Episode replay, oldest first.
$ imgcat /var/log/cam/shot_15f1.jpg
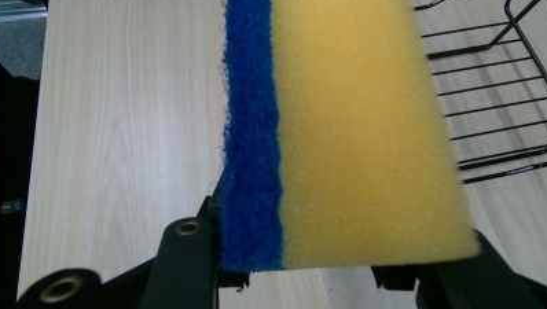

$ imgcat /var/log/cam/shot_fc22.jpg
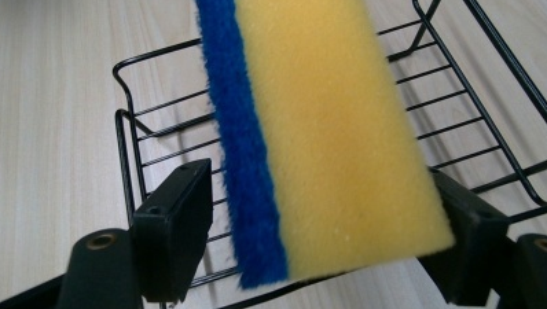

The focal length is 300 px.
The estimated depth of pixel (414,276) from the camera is 170 millimeters.
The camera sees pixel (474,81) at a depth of 203 millimeters.
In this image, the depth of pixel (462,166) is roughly 186 millimeters.
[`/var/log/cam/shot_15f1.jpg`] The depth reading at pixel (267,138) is 63 millimeters.
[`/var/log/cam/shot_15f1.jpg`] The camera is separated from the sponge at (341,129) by 64 millimeters.
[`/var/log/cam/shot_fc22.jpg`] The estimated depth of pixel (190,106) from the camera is 226 millimeters.
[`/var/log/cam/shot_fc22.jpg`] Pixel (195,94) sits 226 millimeters from the camera.
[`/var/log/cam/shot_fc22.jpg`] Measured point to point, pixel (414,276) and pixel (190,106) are 187 millimeters apart.
